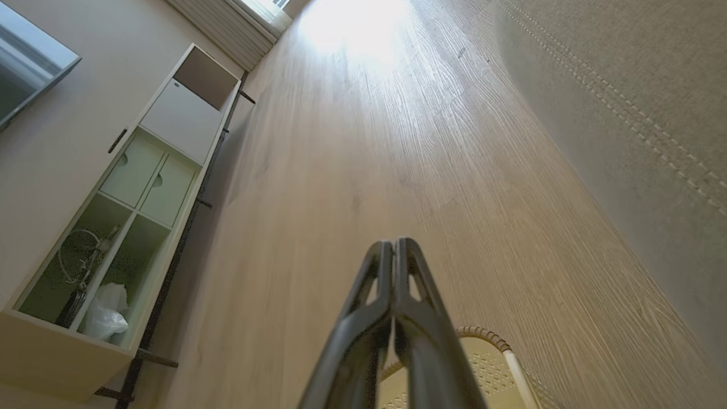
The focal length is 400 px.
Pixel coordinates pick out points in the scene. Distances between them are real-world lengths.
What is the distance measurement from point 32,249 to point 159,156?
0.52 metres

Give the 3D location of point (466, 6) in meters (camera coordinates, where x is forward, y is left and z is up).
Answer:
(1.144, -0.306, 0.590)

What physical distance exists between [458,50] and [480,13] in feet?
0.43

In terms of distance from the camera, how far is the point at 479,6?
1.08 metres

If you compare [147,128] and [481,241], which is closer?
[481,241]

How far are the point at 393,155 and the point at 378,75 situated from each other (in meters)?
0.47

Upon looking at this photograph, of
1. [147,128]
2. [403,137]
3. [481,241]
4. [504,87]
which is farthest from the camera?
[147,128]

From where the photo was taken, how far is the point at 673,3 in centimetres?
19.0

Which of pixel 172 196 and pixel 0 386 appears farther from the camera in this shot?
pixel 172 196

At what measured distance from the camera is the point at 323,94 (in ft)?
5.54

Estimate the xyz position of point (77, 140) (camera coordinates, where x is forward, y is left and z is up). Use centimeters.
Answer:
(177.5, 123.8, 28.0)

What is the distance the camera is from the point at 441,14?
1244mm

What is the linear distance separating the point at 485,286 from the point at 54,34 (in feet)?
7.96

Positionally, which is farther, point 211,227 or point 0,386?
point 211,227

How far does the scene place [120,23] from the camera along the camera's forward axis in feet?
7.90

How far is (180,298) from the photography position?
5.439 feet

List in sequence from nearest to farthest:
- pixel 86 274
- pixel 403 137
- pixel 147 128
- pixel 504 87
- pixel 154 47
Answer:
pixel 504 87
pixel 403 137
pixel 86 274
pixel 147 128
pixel 154 47

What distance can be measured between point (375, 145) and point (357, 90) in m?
0.39

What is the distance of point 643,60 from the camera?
0.20 m

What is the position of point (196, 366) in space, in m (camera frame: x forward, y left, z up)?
(1.239, 0.494, -0.482)

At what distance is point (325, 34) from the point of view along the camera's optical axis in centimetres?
216.9

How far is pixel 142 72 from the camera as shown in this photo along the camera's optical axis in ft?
7.59

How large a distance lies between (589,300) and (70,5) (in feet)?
9.27
